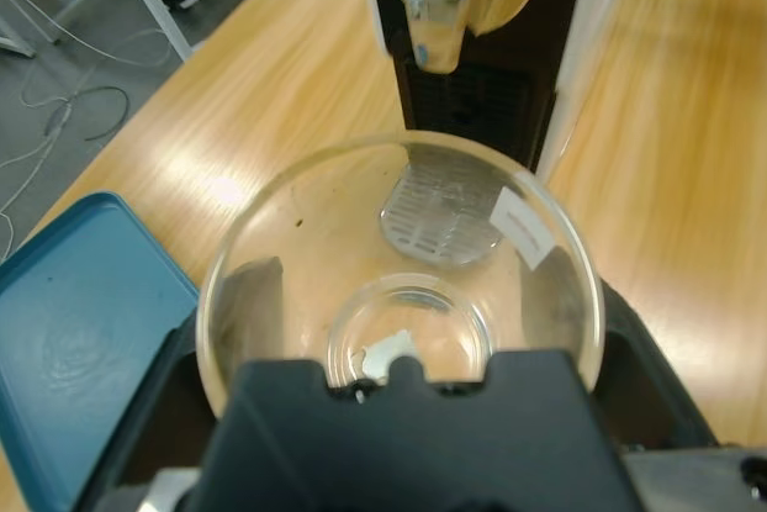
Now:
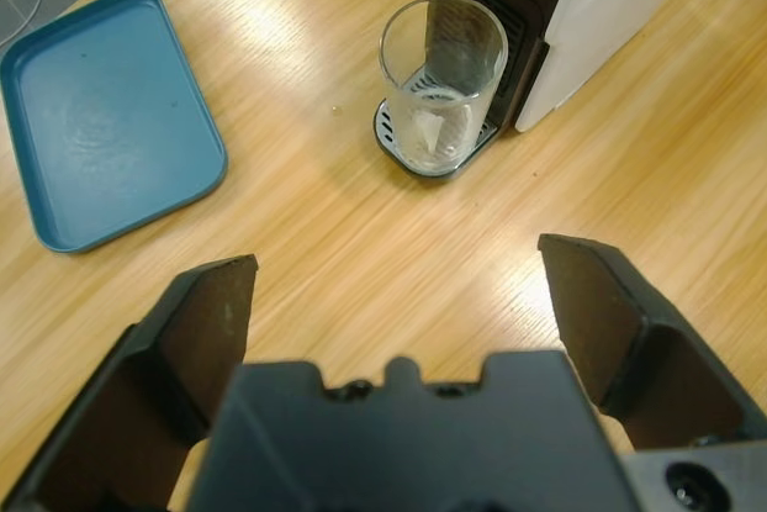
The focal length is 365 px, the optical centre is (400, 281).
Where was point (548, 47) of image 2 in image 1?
[555, 96]
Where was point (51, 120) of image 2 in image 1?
[25, 360]
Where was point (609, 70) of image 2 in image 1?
[592, 106]
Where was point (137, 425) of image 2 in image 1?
on the gripper
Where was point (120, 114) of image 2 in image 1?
[101, 328]
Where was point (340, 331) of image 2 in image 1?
hidden
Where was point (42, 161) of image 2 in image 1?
[23, 410]
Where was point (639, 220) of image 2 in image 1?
[712, 234]
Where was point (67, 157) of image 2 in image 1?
[49, 397]
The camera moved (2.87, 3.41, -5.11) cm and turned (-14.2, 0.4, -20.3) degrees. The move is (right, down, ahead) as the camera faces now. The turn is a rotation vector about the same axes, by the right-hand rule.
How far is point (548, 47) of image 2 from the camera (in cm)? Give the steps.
In image 1: (555, 96)
Lens distortion: small
With the camera's turn undone = (555, 96) rotated by (14.2, -0.4, 20.3) degrees = (656, 48)
Disparity in x = 656 - 548 = 108 px
Pixels from centre = 656 - 400 = 256 px
Depth = (focal length × move right - pixels from centre × move ahead) / disparity = (365 × 2.87 - 256 × (-5.11)) / 108 = (1047.55 - (-1308.16)) / 108 = 2355.71 / 108 = 21.8 cm
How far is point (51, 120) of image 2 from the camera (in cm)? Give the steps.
In image 1: (25, 360)
Lens distortion: too large to triangulate
Depth by eye ≈ 32.6 cm
